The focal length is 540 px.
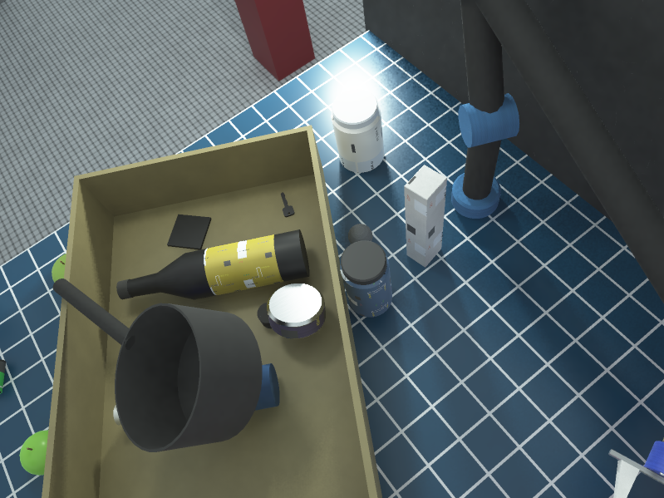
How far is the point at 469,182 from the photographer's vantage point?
83.2cm

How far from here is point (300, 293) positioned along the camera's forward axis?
80.1 centimetres

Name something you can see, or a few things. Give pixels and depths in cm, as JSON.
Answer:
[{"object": "jar", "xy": [366, 278], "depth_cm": 71.6}, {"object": "pot", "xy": [173, 372], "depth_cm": 74.8}, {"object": "tile", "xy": [189, 232], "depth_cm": 94.1}, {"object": "box", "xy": [425, 214], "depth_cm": 72.0}]

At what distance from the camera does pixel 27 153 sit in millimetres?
2385

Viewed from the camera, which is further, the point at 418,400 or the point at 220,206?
the point at 220,206

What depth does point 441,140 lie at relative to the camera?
96.9 cm

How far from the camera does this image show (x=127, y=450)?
0.783 meters

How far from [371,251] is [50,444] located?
1.569 ft

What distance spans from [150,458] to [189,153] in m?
0.467

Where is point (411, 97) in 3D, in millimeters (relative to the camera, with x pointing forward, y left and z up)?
(1026, -151, 287)

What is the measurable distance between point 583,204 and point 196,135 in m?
1.779

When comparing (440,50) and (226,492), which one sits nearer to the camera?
(226,492)

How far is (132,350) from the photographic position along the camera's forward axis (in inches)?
27.53

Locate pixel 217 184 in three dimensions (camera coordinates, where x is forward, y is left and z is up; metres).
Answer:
(0.953, 0.202, 0.113)

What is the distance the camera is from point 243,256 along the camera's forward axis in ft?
2.694

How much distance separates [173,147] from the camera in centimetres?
228.2

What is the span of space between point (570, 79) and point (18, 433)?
2.956 ft

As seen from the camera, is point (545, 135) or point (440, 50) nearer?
point (545, 135)
